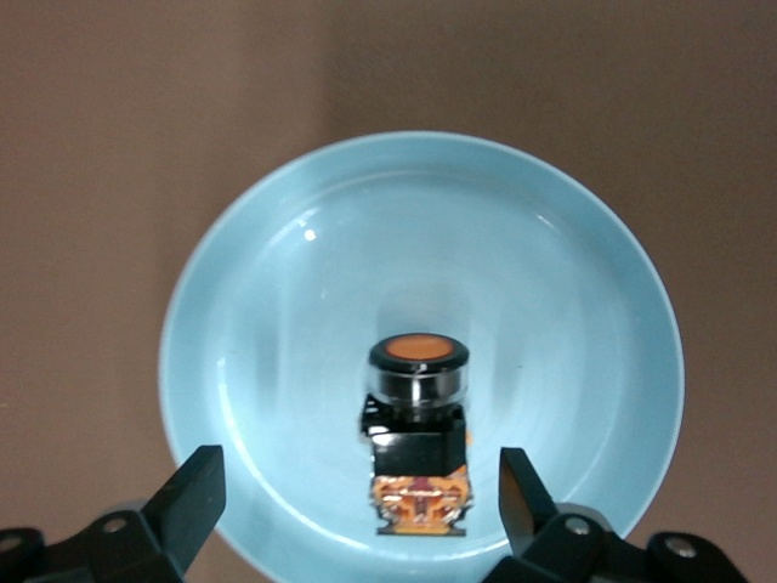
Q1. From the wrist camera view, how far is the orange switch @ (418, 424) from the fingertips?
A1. 28 millimeters

